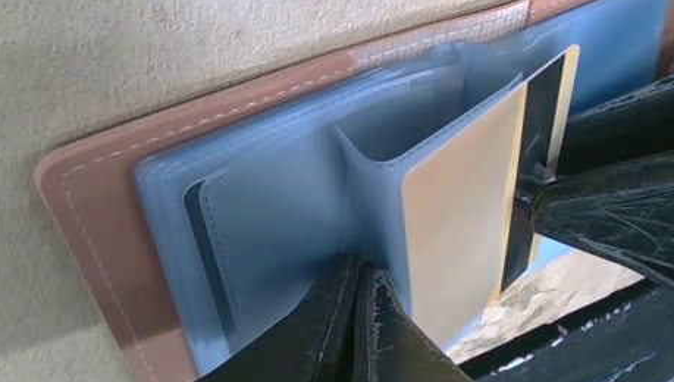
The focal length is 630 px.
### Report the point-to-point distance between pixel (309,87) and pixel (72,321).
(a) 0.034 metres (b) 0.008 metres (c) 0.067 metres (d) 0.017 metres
c

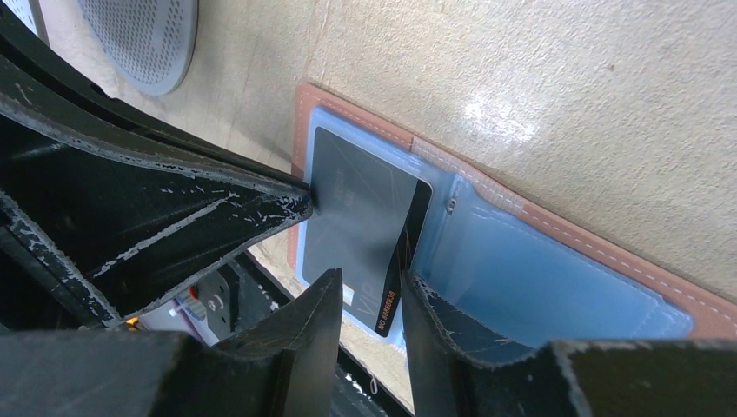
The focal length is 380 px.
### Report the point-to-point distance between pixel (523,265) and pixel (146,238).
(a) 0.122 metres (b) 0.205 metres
a

